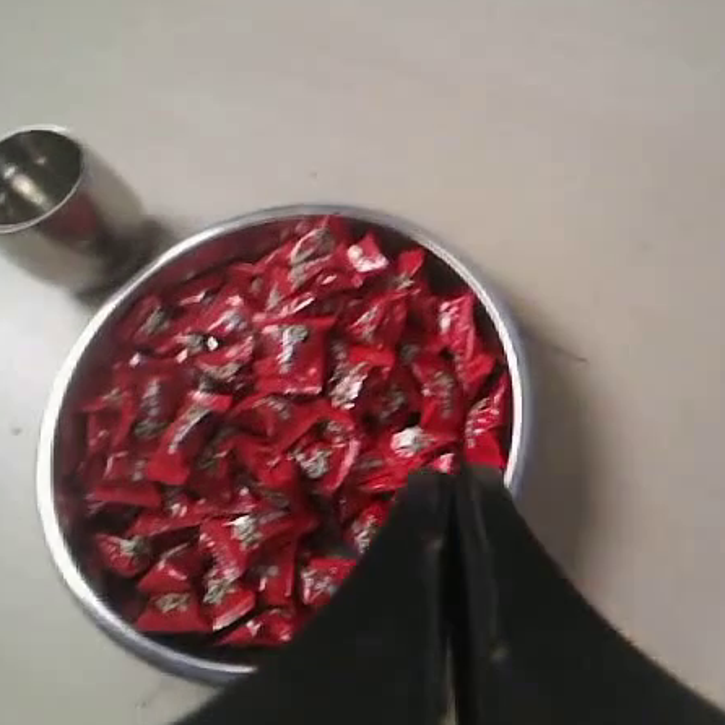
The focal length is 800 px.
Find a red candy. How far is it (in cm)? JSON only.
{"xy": [273, 392], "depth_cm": 38.9}
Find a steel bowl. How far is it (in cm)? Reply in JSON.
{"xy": [241, 238], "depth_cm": 42.7}
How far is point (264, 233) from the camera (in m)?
0.43
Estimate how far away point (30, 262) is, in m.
0.41
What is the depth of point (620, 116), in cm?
47.2
